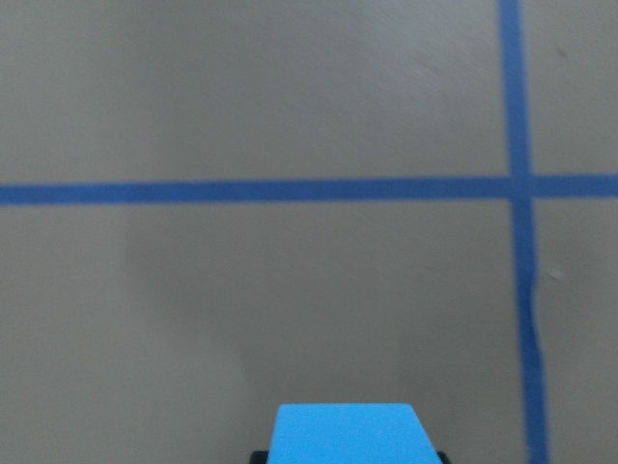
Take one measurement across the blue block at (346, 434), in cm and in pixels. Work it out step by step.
Actual span: about 4.8 cm
Endpoints: (273, 434), (425, 434)
Apparent span = 425 - 273 = 152 px
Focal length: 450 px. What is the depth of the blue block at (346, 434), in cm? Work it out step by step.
Distance = focal length * actual span / apparent span = 450 * 4.8 / 152 = 14.2 cm
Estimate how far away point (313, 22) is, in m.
0.210
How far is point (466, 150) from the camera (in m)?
0.203
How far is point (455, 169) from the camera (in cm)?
20.3
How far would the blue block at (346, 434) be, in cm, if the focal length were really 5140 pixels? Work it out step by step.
Distance = focal length * actual span / apparent span = 5140 * 4.8 / 152 = 162.3 cm
